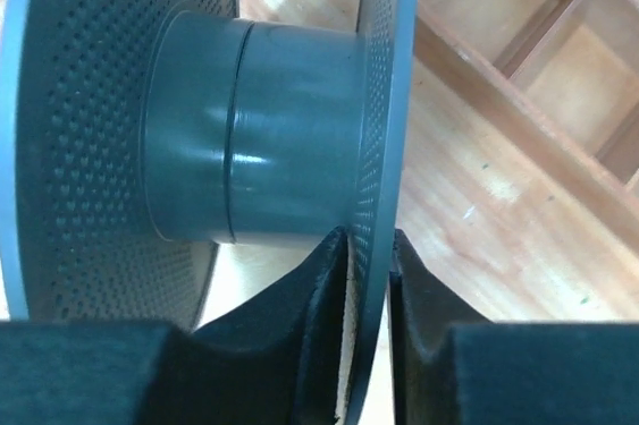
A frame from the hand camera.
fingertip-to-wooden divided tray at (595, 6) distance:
8.6 inches
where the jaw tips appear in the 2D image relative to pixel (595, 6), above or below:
below
